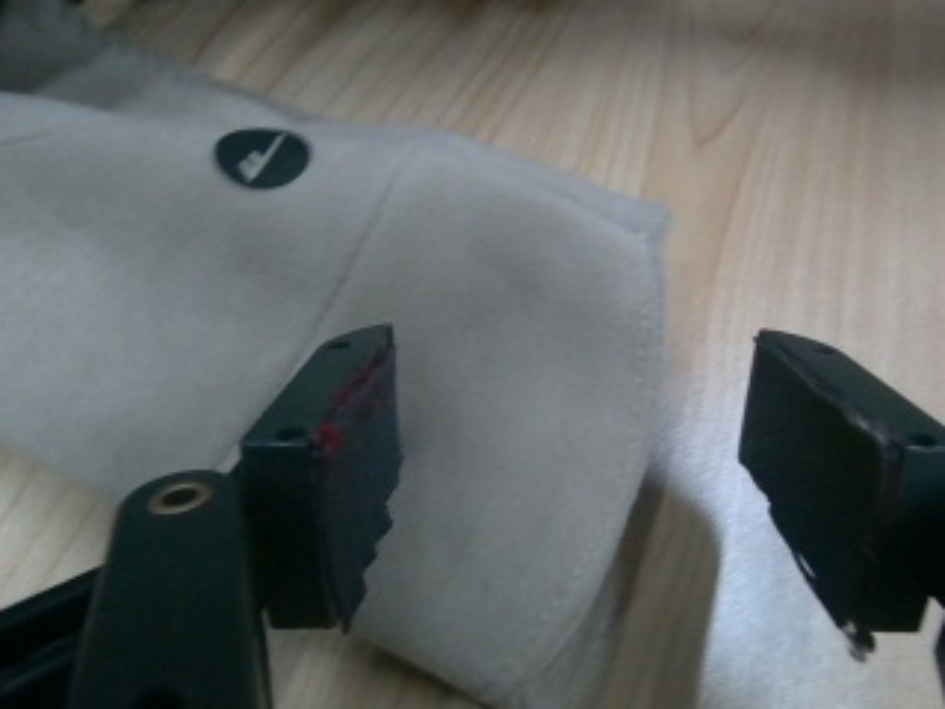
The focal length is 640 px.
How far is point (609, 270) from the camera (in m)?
0.104
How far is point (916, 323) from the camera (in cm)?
13.9
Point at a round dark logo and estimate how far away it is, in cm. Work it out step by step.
Pixel: (264, 155)
Edge pixels: (217, 159), (308, 159)
Apparent size = 308 − 217 = 91 px
Real size ≈ 1.4 cm
Depth = focal length × real size ÷ apparent size = 640 × 1.4 ÷ 91 = 9.8 cm
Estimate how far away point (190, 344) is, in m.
0.097
